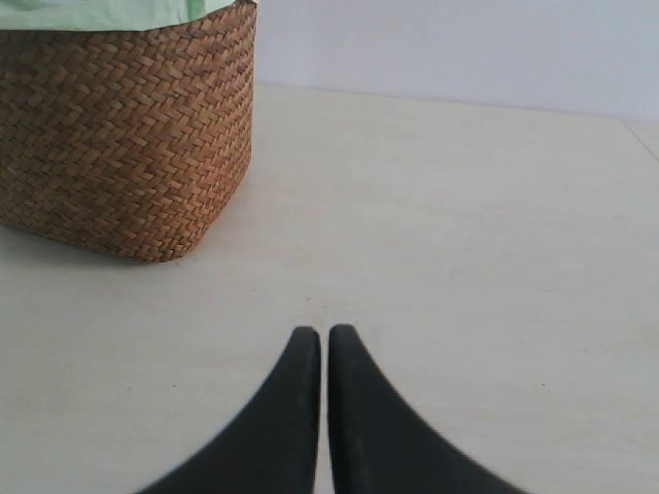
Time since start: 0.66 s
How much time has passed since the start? 0.66 s have passed since the start.
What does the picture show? A brown woven basket with a pale green lining sits on a light-coloured surface, with dark gripper fingers at the bottom of the view.
Which is nearest the camera out of the spot at pixel (591, 263) and the wastebasket @ (124, 134)? wastebasket @ (124, 134)
What is the direct line distance between the wastebasket @ (124, 134) and the spot at pixel (137, 187), in cm? Leave out the unit. 3.7
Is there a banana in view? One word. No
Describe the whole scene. A pale, mostly empty surface fills most of the view, with a plain light background behind it. A brown woven basket with pale green material over its rim stands at the upper left. Two dark gripper fingers reach in from the bottom edge.
